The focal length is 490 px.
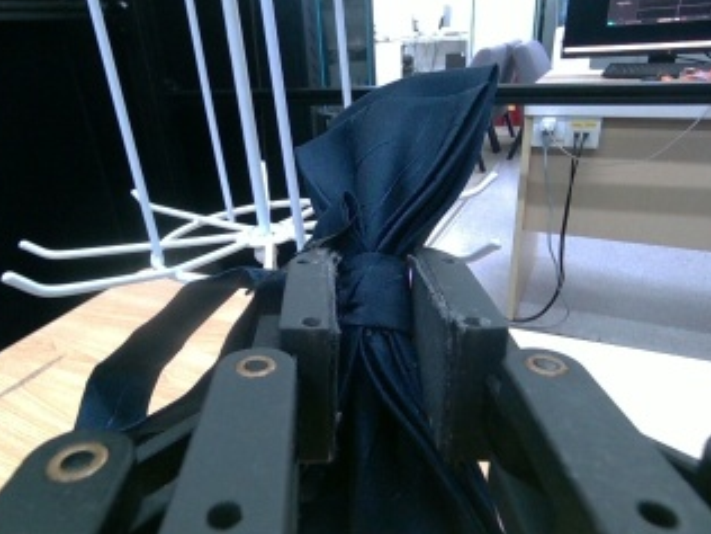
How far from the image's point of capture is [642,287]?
5.885ft

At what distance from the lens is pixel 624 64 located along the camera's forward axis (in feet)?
5.160

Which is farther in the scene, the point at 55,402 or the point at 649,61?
the point at 649,61

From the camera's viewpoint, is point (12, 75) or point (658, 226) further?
point (658, 226)

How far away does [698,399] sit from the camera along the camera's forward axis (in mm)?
394

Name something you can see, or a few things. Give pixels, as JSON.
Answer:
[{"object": "dark bow tie", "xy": [399, 143]}]

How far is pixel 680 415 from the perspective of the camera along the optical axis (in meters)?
0.380

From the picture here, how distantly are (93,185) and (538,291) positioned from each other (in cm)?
149.6

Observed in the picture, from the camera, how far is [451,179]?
111mm

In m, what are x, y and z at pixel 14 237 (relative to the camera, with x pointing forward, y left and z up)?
(1.104, 0.798, 0.069)

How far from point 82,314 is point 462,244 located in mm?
1824

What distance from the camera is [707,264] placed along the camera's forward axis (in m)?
1.902

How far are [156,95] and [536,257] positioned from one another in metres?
1.298

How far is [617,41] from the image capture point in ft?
5.113

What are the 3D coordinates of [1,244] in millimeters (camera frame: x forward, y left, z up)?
(1077, 811, 52)

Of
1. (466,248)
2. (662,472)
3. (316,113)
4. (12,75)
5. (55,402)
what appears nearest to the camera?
(662,472)

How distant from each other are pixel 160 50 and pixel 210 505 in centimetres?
153.8

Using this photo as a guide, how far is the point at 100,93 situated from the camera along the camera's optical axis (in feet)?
4.157
